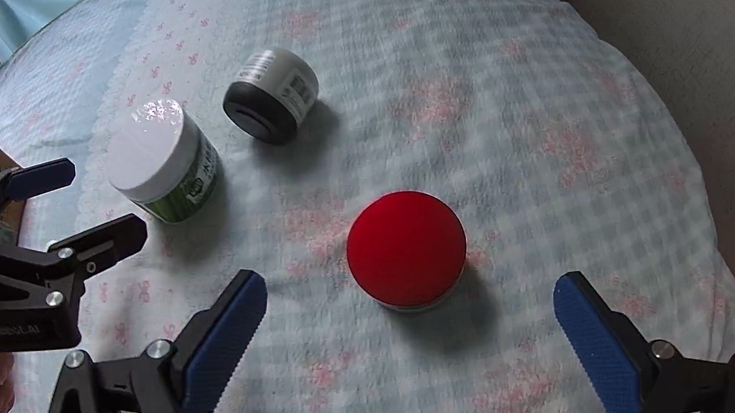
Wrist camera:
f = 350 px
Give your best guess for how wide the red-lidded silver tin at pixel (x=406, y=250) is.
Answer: About 5.2 centimetres.
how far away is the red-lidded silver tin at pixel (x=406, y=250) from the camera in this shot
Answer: About 14.4 centimetres.
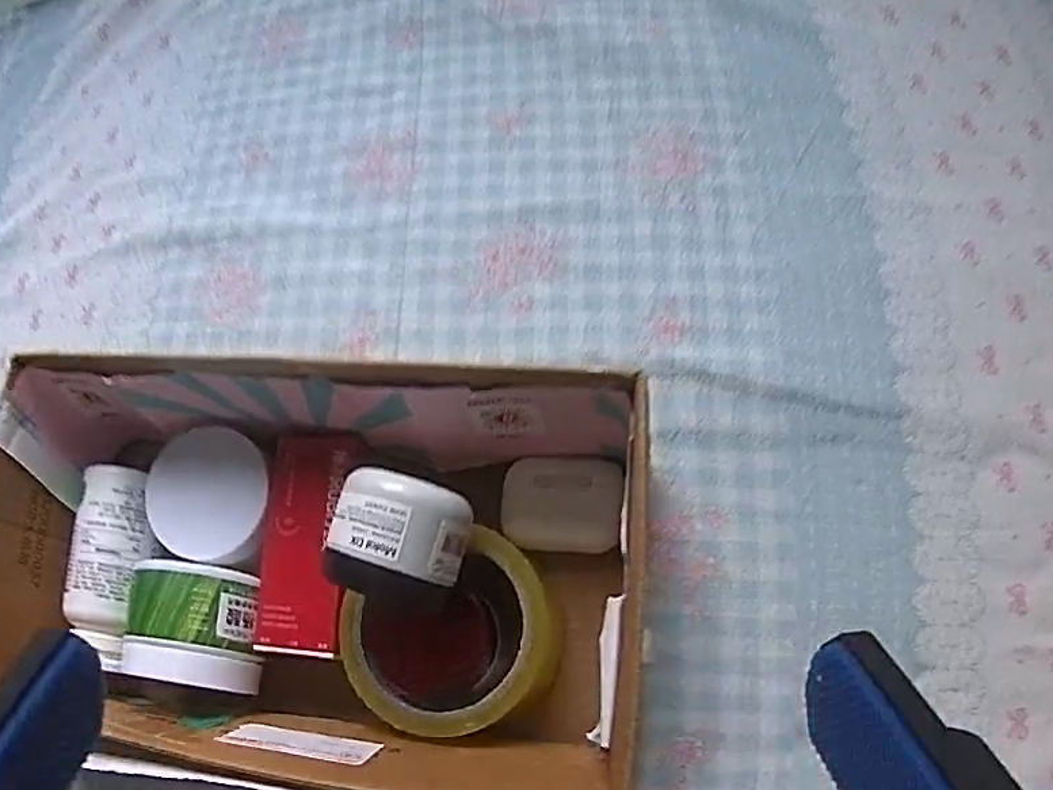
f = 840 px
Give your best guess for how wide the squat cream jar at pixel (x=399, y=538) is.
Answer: About 5.4 centimetres.
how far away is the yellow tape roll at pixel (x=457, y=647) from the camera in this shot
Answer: About 34.3 centimetres.
